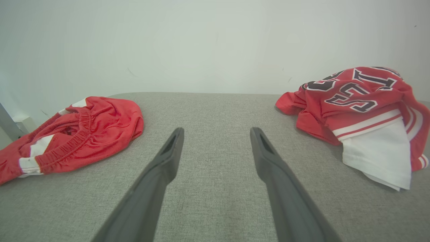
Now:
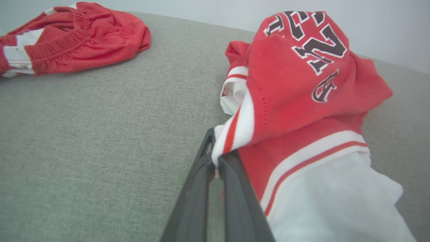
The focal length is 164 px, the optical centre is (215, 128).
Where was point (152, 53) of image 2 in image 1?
[144, 140]
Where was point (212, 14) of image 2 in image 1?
[205, 81]
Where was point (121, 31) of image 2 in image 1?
[120, 120]
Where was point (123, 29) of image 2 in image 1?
[122, 118]
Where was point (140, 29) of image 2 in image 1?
[134, 120]
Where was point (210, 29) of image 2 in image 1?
[198, 102]
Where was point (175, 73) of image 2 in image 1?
hidden
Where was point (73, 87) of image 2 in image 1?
[73, 184]
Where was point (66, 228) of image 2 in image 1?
out of view
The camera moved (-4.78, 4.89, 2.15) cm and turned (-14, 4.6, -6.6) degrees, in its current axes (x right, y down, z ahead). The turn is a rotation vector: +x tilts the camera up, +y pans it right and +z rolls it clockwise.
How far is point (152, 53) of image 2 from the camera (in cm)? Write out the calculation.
Match in image 1: (144, 140)
Lens distortion: small
Corrected for the turn = (144, 140) rotated by (14, -4.6, 6.6) degrees = (128, 90)
Disparity in y = 90 − 53 = 37 px
Pixels from centre = 90 − 128 = -38 px
Depth = (focal length × move down − pixels from centre × move ahead) ÷ disparity = (164 × 4.89 − (-38) × 2.15) ÷ 37 = (801.96 − (-81.7)) ÷ 37 = 883.66 ÷ 37 = 23.9 cm
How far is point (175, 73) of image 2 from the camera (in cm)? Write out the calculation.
Match in image 1: hidden, so can't triangulate
Depth ≈ 21.6 cm
